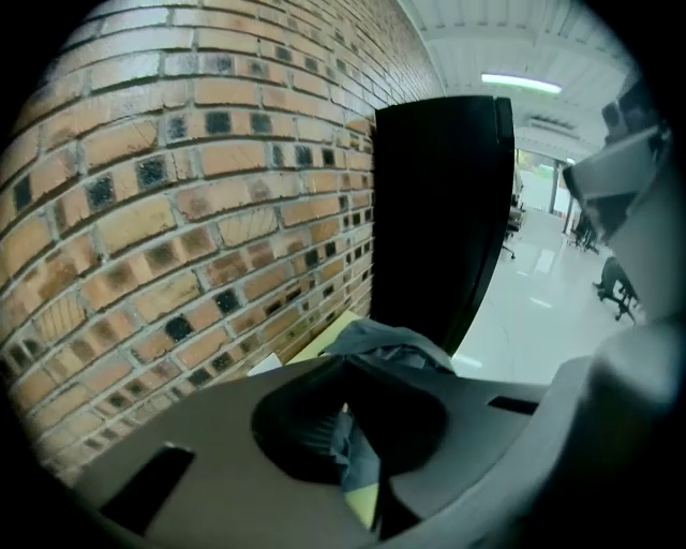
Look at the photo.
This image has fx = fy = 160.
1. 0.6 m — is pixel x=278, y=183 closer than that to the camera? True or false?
True
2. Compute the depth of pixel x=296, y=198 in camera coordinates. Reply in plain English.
Its depth is about 0.338 m.
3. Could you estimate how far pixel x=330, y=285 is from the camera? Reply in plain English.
Close to 0.523 m.
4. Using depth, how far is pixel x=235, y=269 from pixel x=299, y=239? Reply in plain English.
The distance is about 0.161 m.
